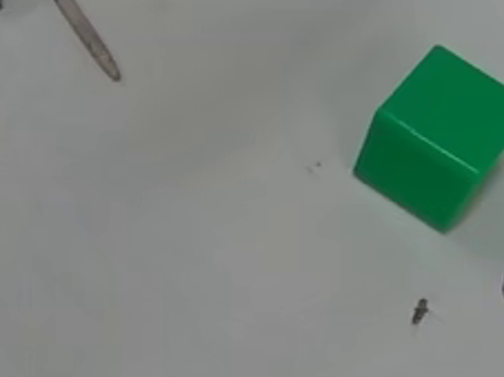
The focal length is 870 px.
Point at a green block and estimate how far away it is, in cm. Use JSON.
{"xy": [442, 136], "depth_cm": 20.3}
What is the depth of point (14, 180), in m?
0.23
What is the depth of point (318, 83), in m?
0.24
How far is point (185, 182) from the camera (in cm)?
23.2
